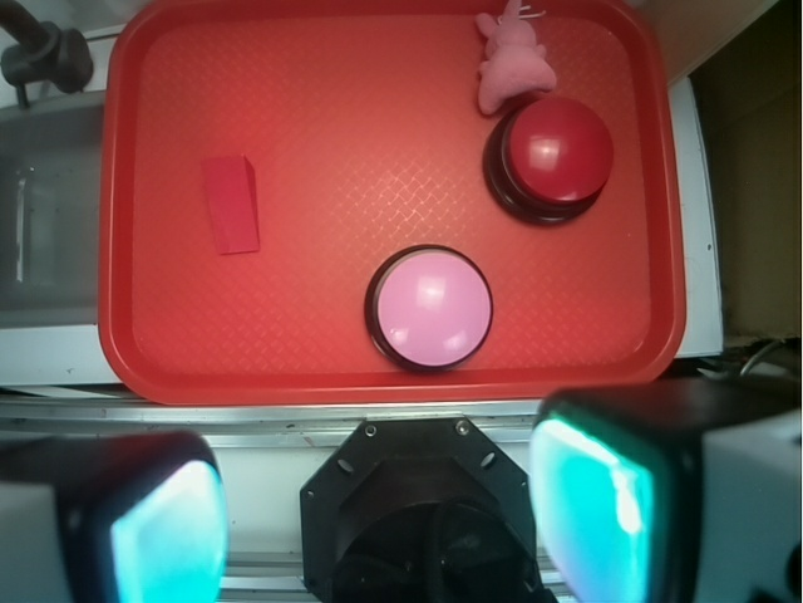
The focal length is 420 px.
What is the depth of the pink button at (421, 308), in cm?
26.1
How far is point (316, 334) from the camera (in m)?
0.285
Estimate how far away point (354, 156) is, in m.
0.288
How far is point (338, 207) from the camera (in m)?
0.287
